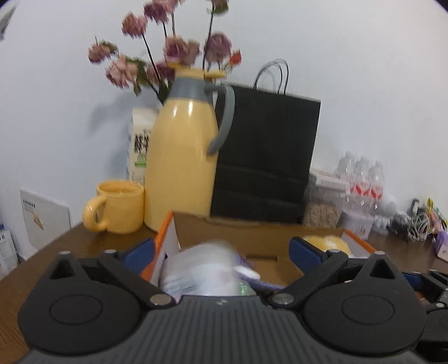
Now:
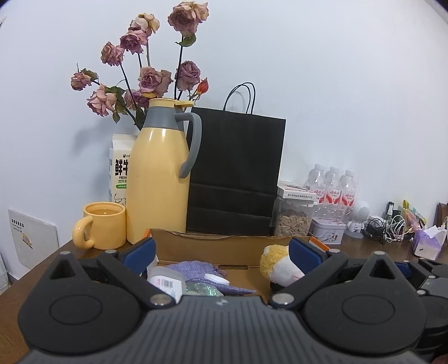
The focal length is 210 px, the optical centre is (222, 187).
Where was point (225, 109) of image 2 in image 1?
[256, 88]
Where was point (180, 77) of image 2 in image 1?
[209, 48]
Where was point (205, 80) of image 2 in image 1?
[238, 51]
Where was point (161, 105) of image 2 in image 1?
[188, 76]
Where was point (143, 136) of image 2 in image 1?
[167, 109]
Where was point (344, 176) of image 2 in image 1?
[374, 167]
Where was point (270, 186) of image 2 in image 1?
[301, 172]
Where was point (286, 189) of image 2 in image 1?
[318, 177]
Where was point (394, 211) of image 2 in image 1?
[419, 209]
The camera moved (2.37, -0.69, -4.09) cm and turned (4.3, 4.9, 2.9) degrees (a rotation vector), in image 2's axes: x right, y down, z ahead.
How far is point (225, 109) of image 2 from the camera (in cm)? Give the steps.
Match in image 1: (256, 88)
Lens distortion: too large to triangulate
Depth by eye ≈ 61.2 cm
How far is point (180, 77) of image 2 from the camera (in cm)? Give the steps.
Match in image 1: (209, 48)
Lens distortion: too large to triangulate
Depth by eye ≈ 42.3 cm
